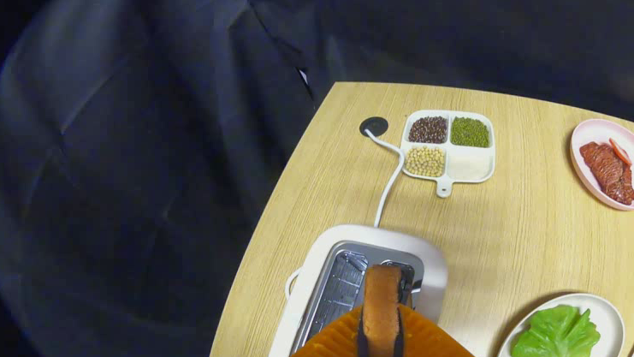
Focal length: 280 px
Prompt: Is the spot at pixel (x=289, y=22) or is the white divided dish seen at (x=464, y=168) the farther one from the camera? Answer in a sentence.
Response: Comparing the spot at pixel (x=289, y=22) with the white divided dish seen at (x=464, y=168), the object at greater depth is the spot at pixel (x=289, y=22).

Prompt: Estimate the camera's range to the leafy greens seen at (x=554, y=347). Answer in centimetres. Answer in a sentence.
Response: Along the camera's viewing axis, the leafy greens seen at (x=554, y=347) is 18.2 cm out.

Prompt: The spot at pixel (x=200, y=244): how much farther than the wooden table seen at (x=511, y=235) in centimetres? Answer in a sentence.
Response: The spot at pixel (x=200, y=244) is more remote from the camera than the wooden table seen at (x=511, y=235) by 45.7 cm.

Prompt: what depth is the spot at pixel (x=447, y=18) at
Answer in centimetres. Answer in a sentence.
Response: From where the picture was taken, the spot at pixel (x=447, y=18) is about 49.8 cm away.

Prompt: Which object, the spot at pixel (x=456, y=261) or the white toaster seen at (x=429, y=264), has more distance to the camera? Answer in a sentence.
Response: Seen from the camera, of the spot at pixel (x=456, y=261) and the white toaster seen at (x=429, y=264) the further one is the spot at pixel (x=456, y=261).

